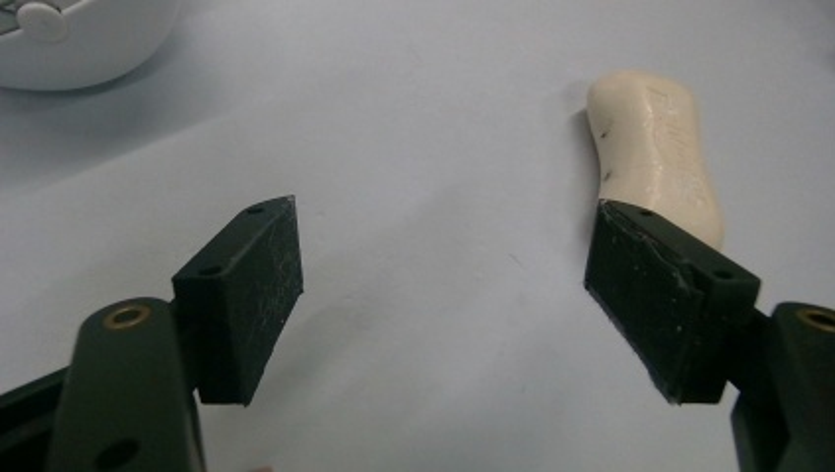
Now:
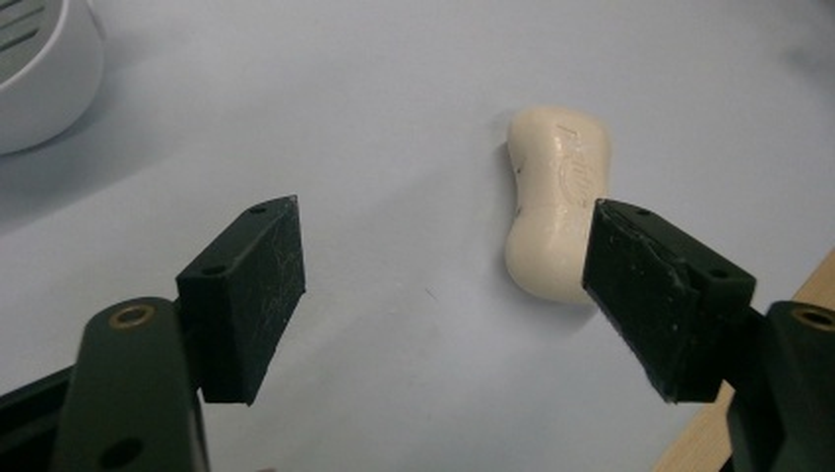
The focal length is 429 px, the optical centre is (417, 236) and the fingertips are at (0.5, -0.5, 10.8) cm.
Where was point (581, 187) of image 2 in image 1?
[678, 149]
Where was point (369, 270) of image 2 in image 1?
[450, 232]
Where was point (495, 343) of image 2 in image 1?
[585, 312]
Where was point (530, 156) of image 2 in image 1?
[618, 119]
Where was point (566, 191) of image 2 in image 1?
[662, 152]
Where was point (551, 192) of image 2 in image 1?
[647, 153]
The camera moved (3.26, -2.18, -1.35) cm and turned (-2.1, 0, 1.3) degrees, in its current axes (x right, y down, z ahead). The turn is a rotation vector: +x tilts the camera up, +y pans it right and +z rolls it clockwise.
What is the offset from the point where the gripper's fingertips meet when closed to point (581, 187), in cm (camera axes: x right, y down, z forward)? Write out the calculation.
In image 1: (678, 149)
Lens distortion: small
With the camera's turn undone = (678, 149) rotated by (2.1, 0, -1.3) degrees = (678, 127)
Disparity in x = 678 - 581 = 97 px
Pixels from centre = 678 - 417 = 261 px
Depth = (focal length * move right - pixels from centre * move ahead) / disparity = (429 * 3.26 - 261 * (-1.35)) / 97 = (1398.54 - (-352.35)) / 97 = 1750.89 / 97 = 18.1 cm
Right of the camera = (x - centre x) * depth / focal length = (581 - 417) * 18.1 / 429 = 6.9 cm
Down from the camera = (y - centre y) * depth / focal length = (187 - 236) * 18.1 / 429 = -2.1 cm
Offset = (right, down, depth) - fingertips = (6.9, -2.1, 18.1) - (0.5, -0.5, 10.8) = (6.4, -1.6, 7.3) cm
Would the fingertips close on that exact spot? no
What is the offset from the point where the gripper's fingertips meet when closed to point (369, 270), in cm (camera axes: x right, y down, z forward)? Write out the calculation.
In image 1: (450, 232)
Lens distortion: small
With the camera's turn undone = (450, 232) rotated by (2.1, 0, -1.3) degrees = (450, 216)
Disparity in x = 450 - 369 = 81 px
Pixels from centre = 450 - 417 = 33 px
Depth = (focal length * move right - pixels from centre * move ahead) / disparity = (429 * 3.26 - 33 * (-1.35)) / 81 = (1398.54 - (-44.55)) / 81 = 1443.09 / 81 = 17.8 cm
Right of the camera = (x - centre x) * depth / focal length = (369 - 417) * 17.8 / 429 = -2.0 cm
Down from the camera = (y - centre y) * depth / focal length = (270 - 236) * 17.8 / 429 = 1.4 cm
Offset = (right, down, depth) - fingertips = (-2.0, 1.4, 17.8) - (0.5, -0.5, 10.8) = (-2.5, 1.9, 7.0) cm
Would the fingertips close on that exact spot? no
